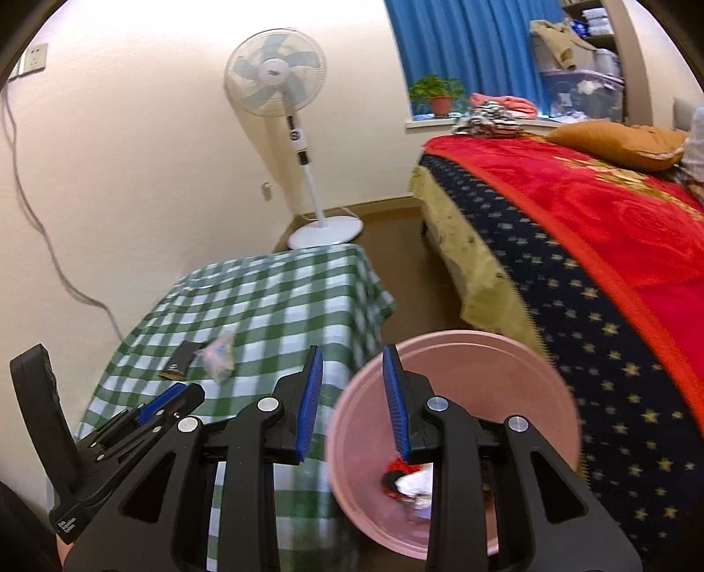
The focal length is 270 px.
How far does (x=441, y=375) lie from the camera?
0.316 m

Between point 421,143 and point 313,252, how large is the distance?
3.790 ft

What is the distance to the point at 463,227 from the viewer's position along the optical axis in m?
0.514

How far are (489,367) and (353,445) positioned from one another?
0.183m

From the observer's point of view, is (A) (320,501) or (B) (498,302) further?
(B) (498,302)

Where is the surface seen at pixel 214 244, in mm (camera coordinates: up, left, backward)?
(146, 449, -795)

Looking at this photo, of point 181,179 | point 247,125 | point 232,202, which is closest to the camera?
point 181,179

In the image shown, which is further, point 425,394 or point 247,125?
point 247,125

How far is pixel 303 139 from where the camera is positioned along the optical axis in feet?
3.632

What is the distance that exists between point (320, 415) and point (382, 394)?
90 millimetres

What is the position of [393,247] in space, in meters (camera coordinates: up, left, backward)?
(0.194, -0.191, -1.224)

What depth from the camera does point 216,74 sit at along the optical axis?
2.451ft

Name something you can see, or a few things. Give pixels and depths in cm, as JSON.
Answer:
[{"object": "pink bin", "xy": [484, 348], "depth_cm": 28.5}]

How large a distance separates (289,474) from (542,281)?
1.017ft

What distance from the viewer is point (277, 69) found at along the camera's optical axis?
2.582 ft

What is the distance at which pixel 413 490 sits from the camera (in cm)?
28.8

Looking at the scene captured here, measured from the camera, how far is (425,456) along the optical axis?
65 mm

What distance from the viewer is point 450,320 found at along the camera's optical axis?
808 mm
